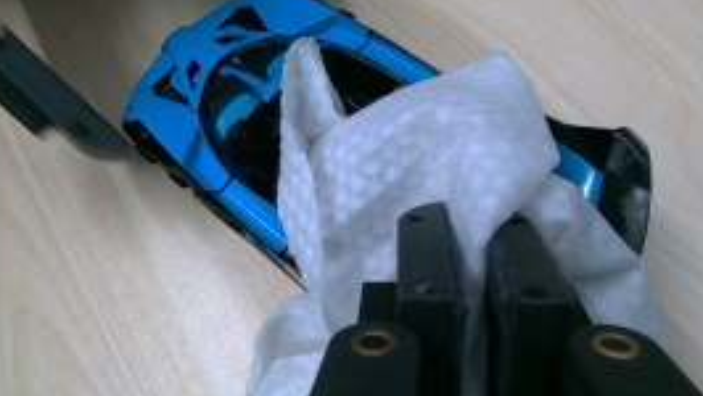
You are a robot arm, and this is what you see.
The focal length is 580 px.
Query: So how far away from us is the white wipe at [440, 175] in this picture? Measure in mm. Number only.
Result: 101
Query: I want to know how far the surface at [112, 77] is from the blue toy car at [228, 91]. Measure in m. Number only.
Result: 0.068
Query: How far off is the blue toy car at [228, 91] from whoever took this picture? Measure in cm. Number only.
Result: 16.1
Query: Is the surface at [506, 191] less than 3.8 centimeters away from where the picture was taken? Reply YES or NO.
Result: NO
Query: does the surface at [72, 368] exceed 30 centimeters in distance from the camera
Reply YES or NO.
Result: NO
